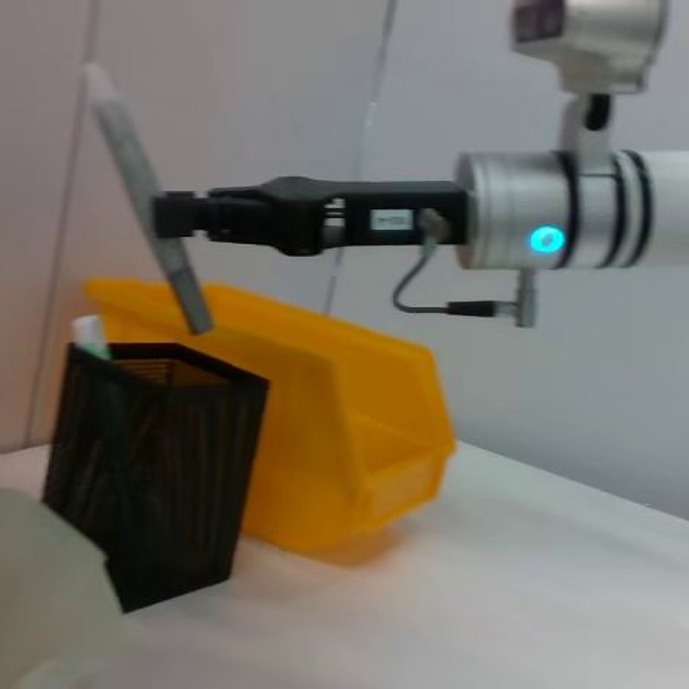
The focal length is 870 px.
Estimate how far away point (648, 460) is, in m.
0.86
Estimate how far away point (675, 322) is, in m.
0.84
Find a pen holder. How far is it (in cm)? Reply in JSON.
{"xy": [158, 422], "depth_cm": 38.7}
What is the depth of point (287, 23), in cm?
72.5
